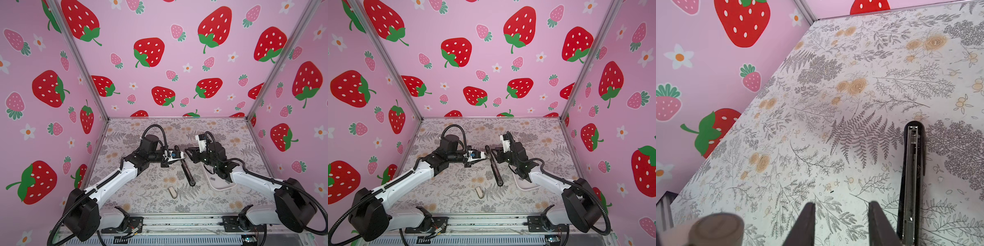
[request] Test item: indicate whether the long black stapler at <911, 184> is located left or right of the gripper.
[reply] right
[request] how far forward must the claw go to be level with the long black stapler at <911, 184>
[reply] 4.1 inches
